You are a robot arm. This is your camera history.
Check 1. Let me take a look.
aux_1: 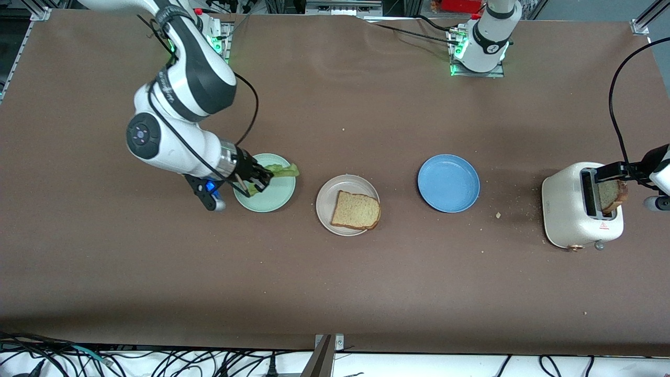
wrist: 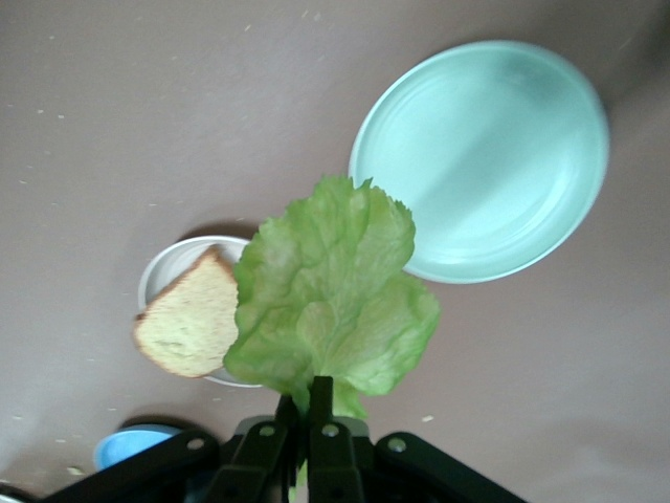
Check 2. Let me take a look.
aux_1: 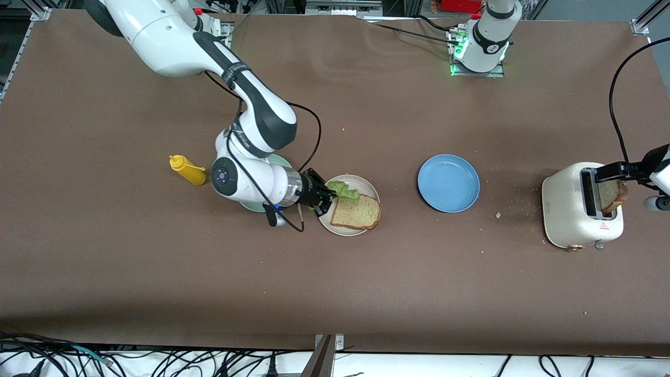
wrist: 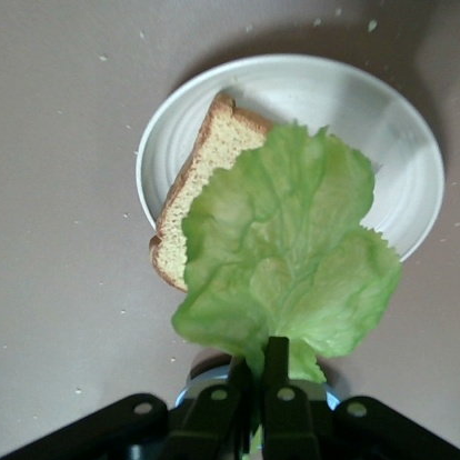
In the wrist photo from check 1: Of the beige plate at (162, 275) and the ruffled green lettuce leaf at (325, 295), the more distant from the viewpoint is the beige plate.
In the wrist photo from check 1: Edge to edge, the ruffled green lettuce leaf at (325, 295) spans 0.083 meters.
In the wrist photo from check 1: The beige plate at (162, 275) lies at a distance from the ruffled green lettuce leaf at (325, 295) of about 0.322 meters.
